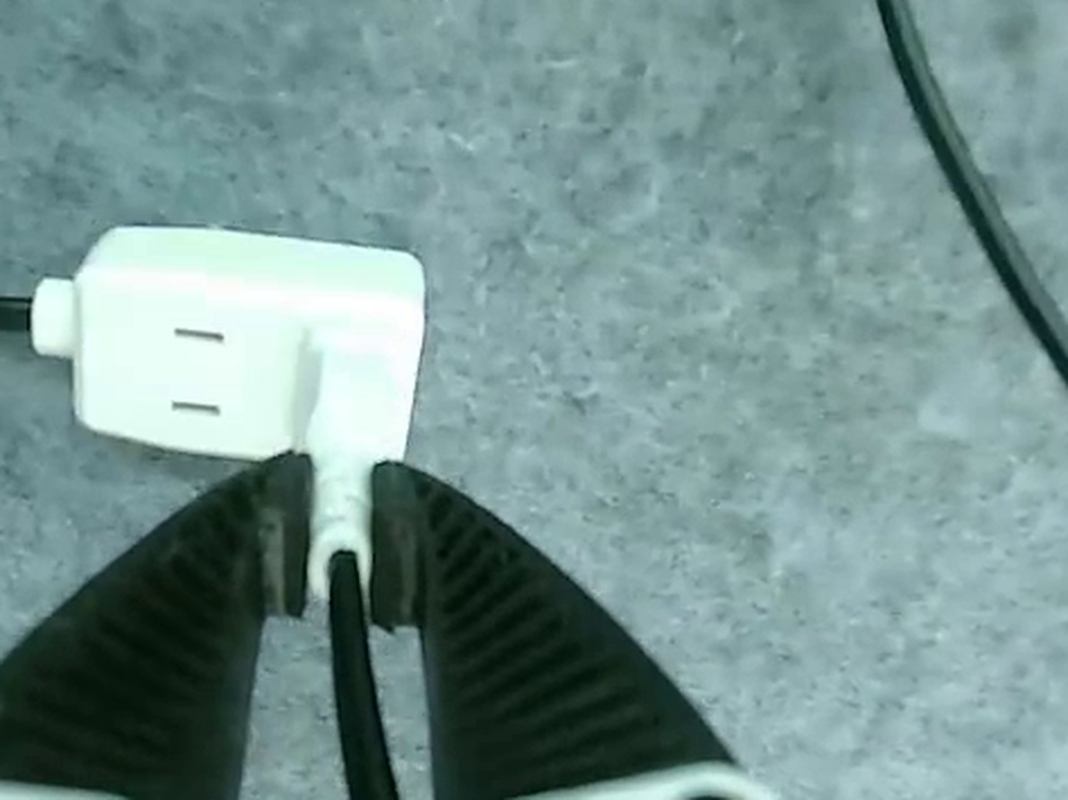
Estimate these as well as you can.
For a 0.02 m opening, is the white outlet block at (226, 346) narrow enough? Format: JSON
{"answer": false}
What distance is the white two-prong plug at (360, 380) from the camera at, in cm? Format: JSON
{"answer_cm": 13.1}
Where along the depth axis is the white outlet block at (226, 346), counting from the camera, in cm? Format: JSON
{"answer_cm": 14.1}
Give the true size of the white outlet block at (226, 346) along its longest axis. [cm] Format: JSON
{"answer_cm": 5.6}
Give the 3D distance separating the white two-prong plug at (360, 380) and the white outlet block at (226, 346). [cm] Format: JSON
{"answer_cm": 2.2}
